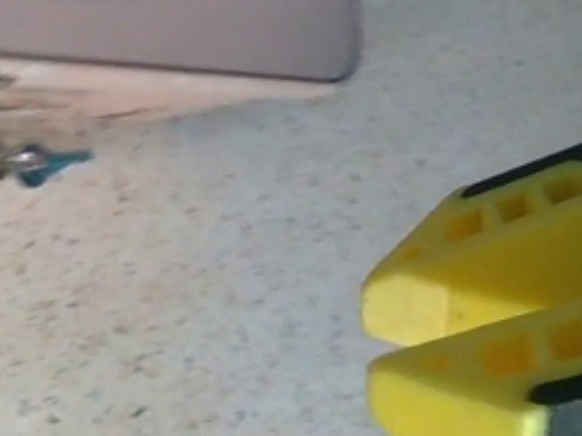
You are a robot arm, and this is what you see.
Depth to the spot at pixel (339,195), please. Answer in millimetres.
Roughly 378 mm
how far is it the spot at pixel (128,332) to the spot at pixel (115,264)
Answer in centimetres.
Roughly 2.3 cm
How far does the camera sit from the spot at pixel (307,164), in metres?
Roughly 0.364 m
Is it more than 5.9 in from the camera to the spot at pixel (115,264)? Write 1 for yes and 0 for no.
1
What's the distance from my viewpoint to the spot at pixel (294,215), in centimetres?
Roughly 35.5 cm
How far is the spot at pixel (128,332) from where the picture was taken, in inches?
Roughly 11.5 in
